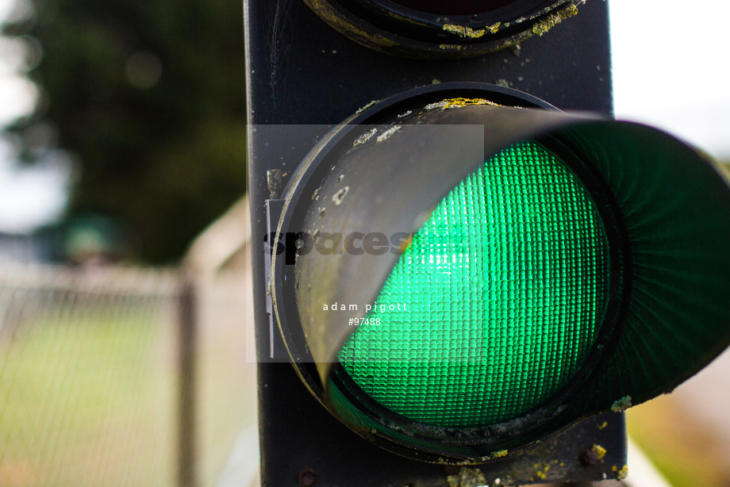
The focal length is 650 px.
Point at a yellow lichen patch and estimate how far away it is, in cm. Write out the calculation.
Location: (457, 103)
Opposite edges: (424, 107), (495, 103)
Size in the image = sqrt((495 - 424)^2 + (107 - 103)^2) = 71 px
Physical size: about 4.5 cm
Depth = focal length * physical size / size in the image = 650 * 4.5 / 71 = 41.2 cm
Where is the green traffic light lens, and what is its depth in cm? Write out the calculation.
Location: (488, 298)
Opposite edges: (402, 415), (578, 179)
Size in the image = sqrt((578 - 402)^2 + (415 - 179)^2) = 294 px
Physical size: about 18.6 cm
Depth = focal length * physical size / size in the image = 650 * 18.6 / 294 = 41.1 cm
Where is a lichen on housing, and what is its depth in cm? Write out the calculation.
Location: (464, 31)
Opposite edges: (442, 28), (497, 25)
Size in the image = sqrt((497 - 442)^2 + (28 - 25)^2) = 55 px
Physical size: about 3.5 cm
Depth = focal length * physical size / size in the image = 650 * 3.5 / 55 = 41.4 cm
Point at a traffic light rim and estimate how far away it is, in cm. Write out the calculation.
Location: (447, 435)
Opposite edges: (355, 115), (482, 458)
Size in the image = sqrt((482 - 355)^2 + (458 - 115)^2) = 366 px
Physical size: about 23.6 cm
Depth = focal length * physical size / size in the image = 650 * 23.6 / 366 = 41.9 cm
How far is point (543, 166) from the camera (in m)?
0.418
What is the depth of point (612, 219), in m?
0.438
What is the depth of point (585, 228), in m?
0.424
